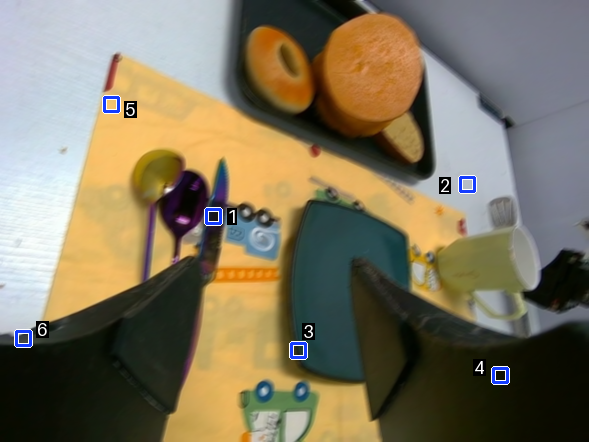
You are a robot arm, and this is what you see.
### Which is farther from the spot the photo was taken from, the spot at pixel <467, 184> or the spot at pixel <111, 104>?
spot at pixel <467, 184>

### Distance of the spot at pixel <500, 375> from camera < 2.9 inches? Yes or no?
Yes.

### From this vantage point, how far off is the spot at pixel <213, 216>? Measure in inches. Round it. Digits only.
13

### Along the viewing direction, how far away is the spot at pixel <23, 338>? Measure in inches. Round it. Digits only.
3

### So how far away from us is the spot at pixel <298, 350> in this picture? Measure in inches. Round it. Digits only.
13

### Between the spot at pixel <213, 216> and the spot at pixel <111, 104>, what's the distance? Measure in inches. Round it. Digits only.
5

